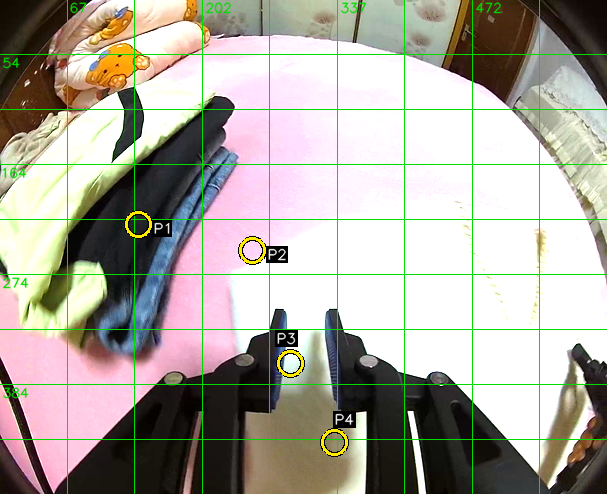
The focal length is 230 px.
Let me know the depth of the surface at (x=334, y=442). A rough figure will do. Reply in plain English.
The picture puts the surface at (x=334, y=442) at a depth of 10 cm.
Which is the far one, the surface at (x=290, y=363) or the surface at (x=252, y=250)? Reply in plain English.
Of the surface at (x=290, y=363) and the surface at (x=252, y=250), the camera is farther from the surface at (x=252, y=250).
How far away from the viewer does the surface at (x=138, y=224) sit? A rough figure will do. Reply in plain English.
The surface at (x=138, y=224) lies at roughly 12 cm from the camera.
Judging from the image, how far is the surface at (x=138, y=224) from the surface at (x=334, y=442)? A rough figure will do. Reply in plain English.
The surface at (x=138, y=224) and the surface at (x=334, y=442) sit about 17 cm from each other.
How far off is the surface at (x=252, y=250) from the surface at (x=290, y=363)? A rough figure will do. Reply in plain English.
Straight-line distance, the surface at (x=290, y=363) to the surface at (x=252, y=250): 8 cm.
